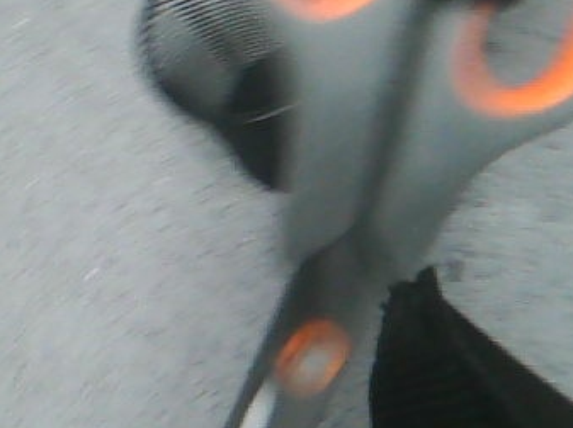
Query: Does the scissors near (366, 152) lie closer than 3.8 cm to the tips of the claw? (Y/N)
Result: N
